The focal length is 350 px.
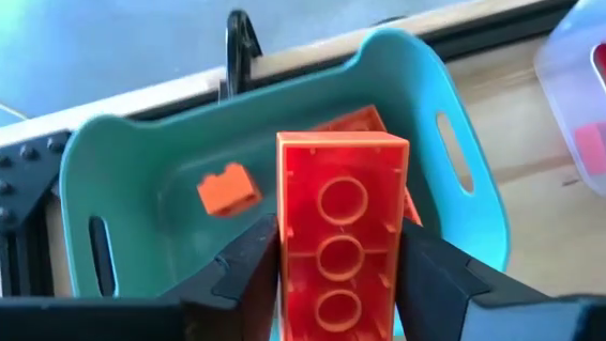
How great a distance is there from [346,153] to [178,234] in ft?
0.67

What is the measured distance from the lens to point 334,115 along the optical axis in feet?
0.82

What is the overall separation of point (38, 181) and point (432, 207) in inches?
11.05

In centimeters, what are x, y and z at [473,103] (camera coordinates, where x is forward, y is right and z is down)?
(25.5, 12.6, -5.0)

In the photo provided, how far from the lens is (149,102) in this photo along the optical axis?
0.851 ft

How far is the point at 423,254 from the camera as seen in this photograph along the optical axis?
7.6 cm

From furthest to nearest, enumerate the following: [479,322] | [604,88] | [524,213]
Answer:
[524,213], [604,88], [479,322]

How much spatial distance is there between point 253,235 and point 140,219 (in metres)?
0.18

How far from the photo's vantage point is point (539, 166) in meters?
0.24

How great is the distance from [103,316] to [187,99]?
9.57 inches

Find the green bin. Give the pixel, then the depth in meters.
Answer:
(130, 180), 0.232 meters

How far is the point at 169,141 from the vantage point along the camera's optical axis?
23.1 cm

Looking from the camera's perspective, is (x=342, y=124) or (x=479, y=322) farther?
(x=342, y=124)

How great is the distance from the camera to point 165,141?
0.753 feet

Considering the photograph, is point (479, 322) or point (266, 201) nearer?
point (479, 322)

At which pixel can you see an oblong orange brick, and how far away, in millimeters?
(339, 243), 83 millimeters

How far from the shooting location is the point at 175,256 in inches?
9.70

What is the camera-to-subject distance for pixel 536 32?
25.4cm

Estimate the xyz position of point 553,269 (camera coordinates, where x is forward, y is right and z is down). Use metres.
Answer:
(0.231, 0.168, 0.067)
